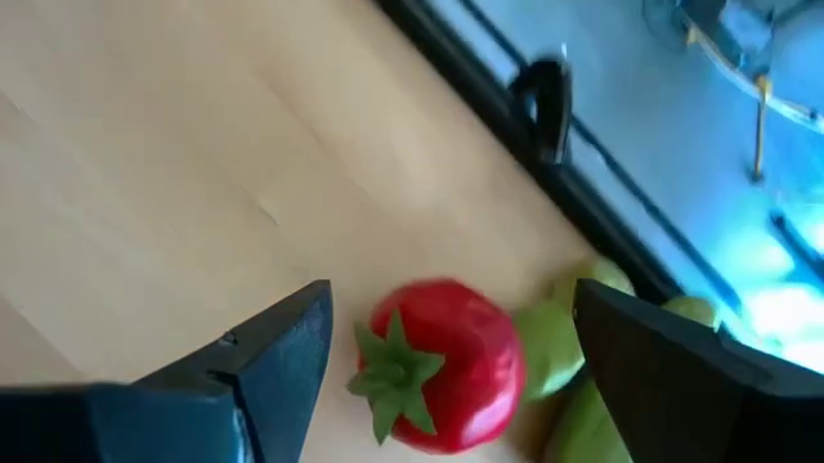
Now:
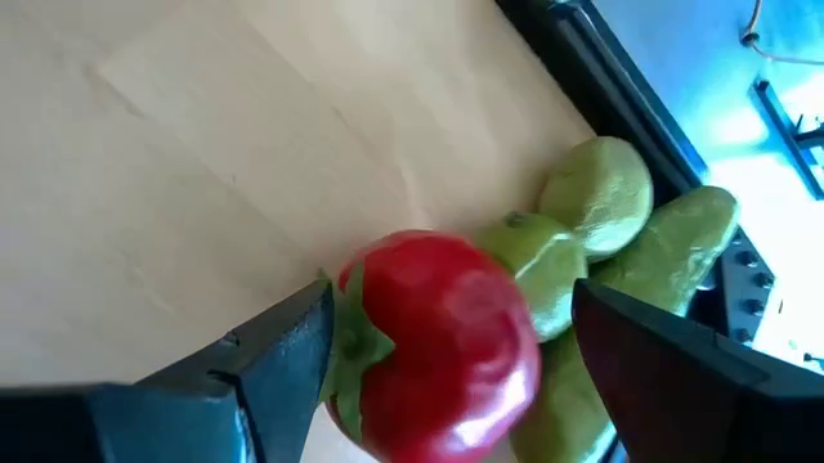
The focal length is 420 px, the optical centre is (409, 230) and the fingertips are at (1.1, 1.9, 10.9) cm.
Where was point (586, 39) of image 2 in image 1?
[583, 188]
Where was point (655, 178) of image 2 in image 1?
[640, 289]
